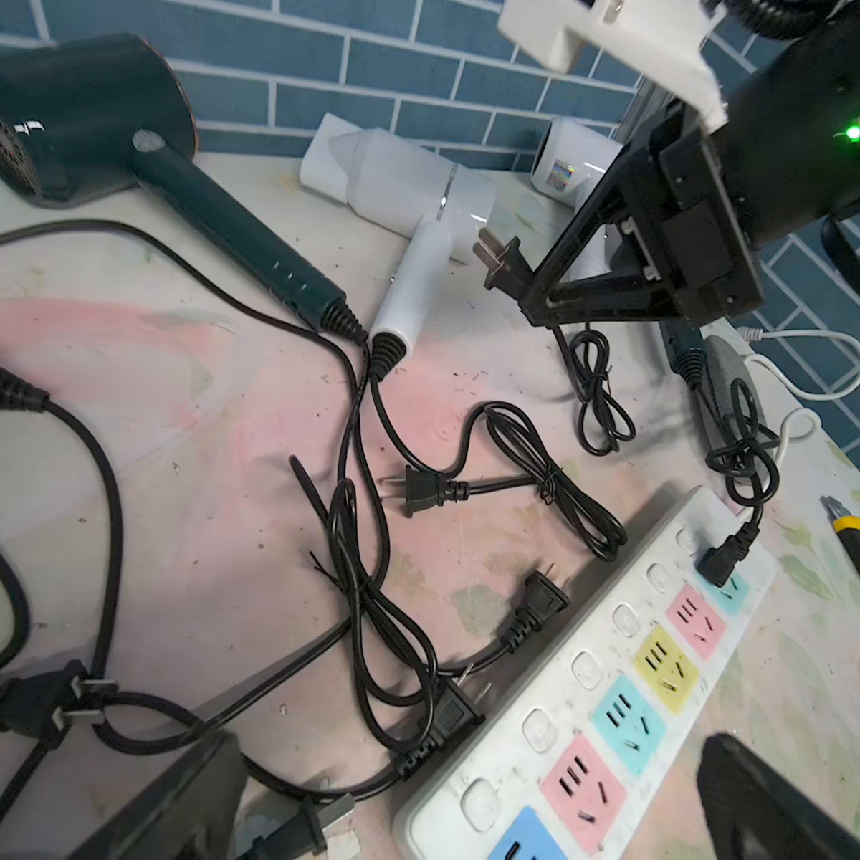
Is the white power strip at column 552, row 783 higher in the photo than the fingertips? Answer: No.
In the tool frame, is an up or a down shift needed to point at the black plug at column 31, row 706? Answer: It's down in the gripper's frame.
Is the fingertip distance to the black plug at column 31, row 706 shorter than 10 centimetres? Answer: No.
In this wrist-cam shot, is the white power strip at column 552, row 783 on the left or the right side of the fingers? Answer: Right, no doubt.
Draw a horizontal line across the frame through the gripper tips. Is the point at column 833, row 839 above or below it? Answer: In the frame, the point at column 833, row 839 is below the gripper tips.
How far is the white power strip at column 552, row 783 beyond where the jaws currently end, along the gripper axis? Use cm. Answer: About 7 centimetres, forward only.
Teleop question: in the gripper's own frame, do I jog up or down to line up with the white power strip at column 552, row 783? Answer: It's down in the gripper's frame.
